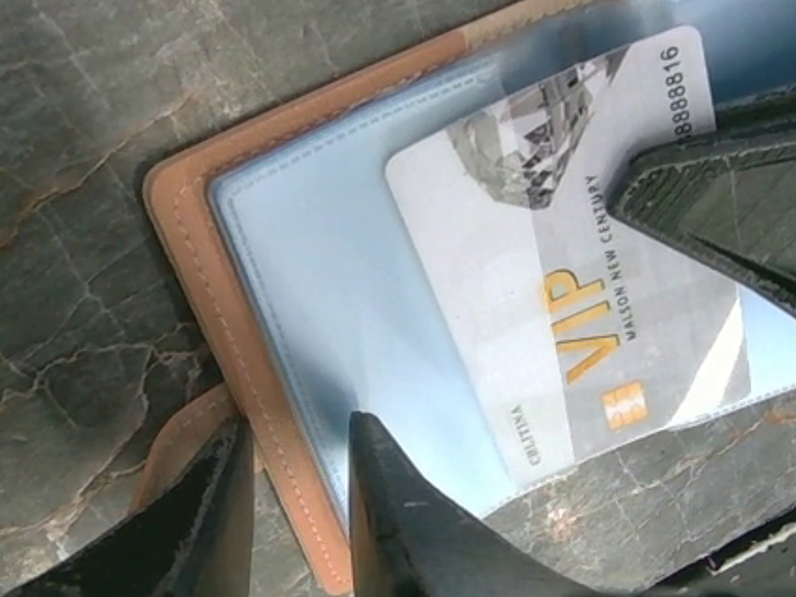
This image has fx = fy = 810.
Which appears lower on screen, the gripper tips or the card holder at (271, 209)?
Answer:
The gripper tips.
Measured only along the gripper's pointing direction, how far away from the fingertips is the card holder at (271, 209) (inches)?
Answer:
Approximately 0.7 inches.
